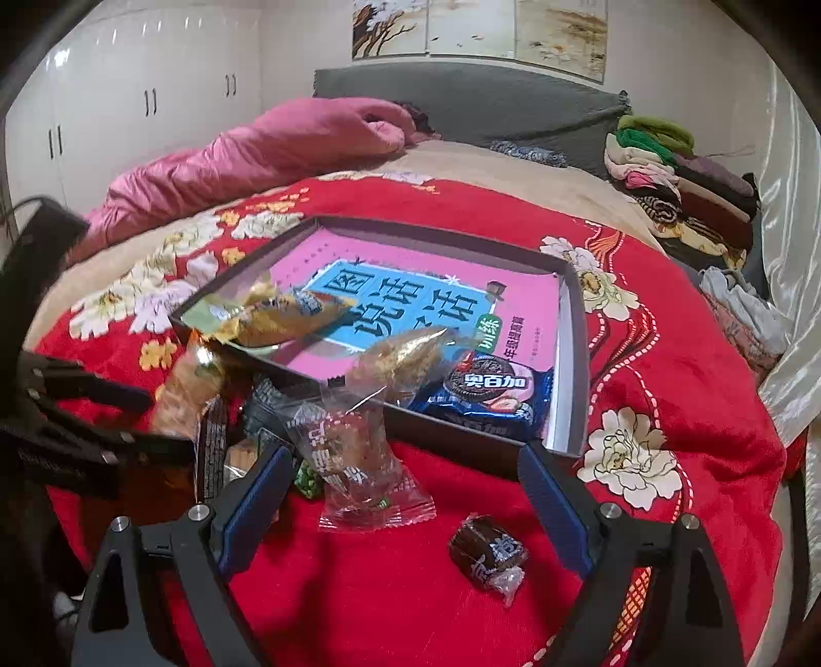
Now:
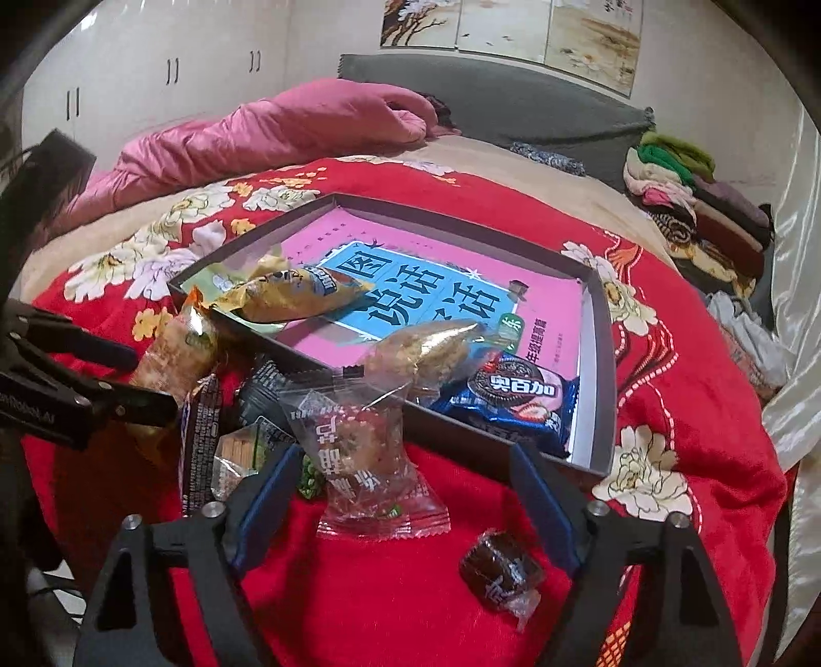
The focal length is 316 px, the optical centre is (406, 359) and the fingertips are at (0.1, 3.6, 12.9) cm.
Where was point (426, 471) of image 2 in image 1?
[411, 465]
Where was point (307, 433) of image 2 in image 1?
[302, 439]
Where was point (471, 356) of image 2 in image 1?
[447, 358]
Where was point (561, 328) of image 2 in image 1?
[539, 323]
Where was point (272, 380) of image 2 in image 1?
[269, 396]
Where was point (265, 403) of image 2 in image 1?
[264, 416]
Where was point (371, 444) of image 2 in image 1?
[356, 443]
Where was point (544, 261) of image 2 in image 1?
[521, 260]
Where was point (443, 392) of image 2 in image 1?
[419, 393]
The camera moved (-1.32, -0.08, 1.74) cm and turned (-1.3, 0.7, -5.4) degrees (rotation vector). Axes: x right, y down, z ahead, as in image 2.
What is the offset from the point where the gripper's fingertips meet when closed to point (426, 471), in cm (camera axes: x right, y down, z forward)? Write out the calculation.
In image 1: (411, 465)
Lens distortion: small
With the camera's turn undone = (411, 465) rotated by (1.3, -0.7, 5.4) degrees = (398, 457)
Parallax in x = 398 - 426 = -28 px
Pixels from centre = 398 - 406 = -8 px
Depth = (focal length * move right - pixels from centre * move ahead) / parallax = (316 * (-1.32) - (-8) * 1.74) / (-28) = (-417.12 - (-13.92)) / (-28) = -403.2 / (-28) = 14.4 cm
Right of the camera ~ 0.9 cm
Down from the camera ~ 5.4 cm
From the fingertips = (right, down, depth) - fingertips = (0.9, 5.4, 14.4) - (0.1, 3.6, 12.9) = (0.8, 1.8, 1.5) cm
Is that point where the fingertips would close? no
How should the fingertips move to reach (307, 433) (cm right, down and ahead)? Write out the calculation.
In image 1: (302, 439)
Lens distortion: too large to triangulate
Estimated depth ~ 11.5 cm
Right of the camera ~ -3.8 cm
Down from the camera ~ 2.9 cm
From the fingertips = (right, down, depth) - fingertips = (-3.8, 2.9, 11.5) - (0.1, 3.6, 12.9) = (-3.9, -0.7, -1.4) cm
Is that point where the fingertips would close? maybe
